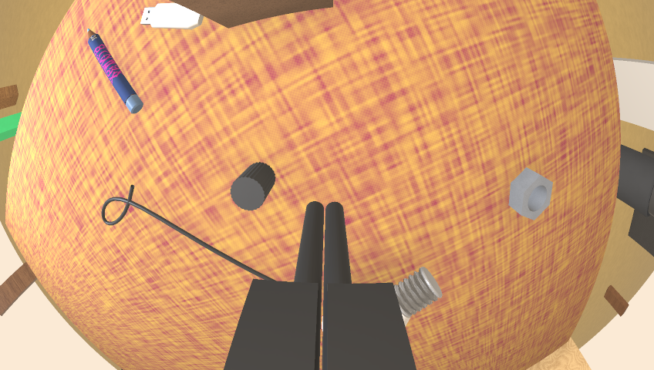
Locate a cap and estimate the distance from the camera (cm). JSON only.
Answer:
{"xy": [253, 186], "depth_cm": 12.3}

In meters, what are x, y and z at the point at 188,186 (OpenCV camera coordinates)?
(-0.096, 0.001, 0.153)

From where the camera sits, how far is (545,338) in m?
0.246

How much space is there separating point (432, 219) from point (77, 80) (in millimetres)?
311

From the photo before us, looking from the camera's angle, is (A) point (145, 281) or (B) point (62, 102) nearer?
(B) point (62, 102)

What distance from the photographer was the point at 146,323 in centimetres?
23.0

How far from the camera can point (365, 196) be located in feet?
0.500

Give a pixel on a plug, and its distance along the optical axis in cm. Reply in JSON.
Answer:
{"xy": [171, 17], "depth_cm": 10.4}

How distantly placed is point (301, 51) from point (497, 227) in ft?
0.607

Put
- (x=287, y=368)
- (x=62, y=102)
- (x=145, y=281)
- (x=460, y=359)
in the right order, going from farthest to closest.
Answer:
(x=460, y=359) → (x=145, y=281) → (x=62, y=102) → (x=287, y=368)

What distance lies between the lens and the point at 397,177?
0.483 feet

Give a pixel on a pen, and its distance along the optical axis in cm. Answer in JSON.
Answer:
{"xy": [114, 73], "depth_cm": 11.3}

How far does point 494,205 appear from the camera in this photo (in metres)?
0.153

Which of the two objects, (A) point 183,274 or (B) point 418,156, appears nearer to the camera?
(B) point 418,156

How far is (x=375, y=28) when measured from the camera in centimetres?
11.5

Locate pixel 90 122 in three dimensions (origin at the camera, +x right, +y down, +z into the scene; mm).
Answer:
(-198, -52, 135)

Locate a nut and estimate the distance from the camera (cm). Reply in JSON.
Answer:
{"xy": [524, 191], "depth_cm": 13.0}

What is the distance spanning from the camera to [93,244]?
18.4 cm

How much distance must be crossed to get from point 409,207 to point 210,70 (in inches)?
5.96

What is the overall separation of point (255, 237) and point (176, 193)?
2.65 inches

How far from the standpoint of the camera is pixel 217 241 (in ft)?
0.556
